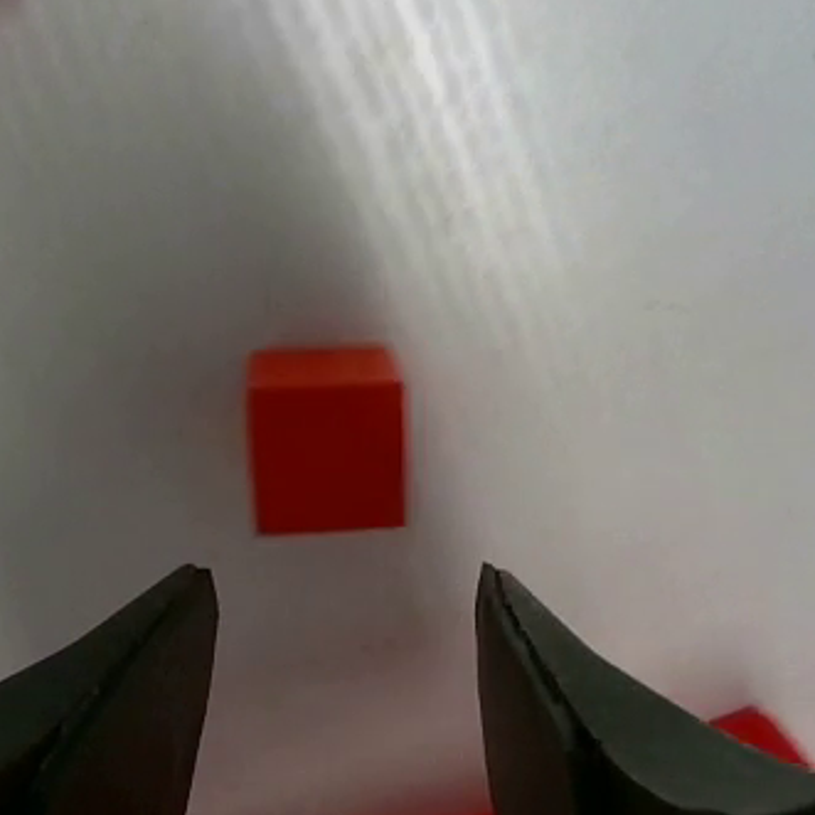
Distance from the fingertips to the red cube at <326, 439>: 23 millimetres.
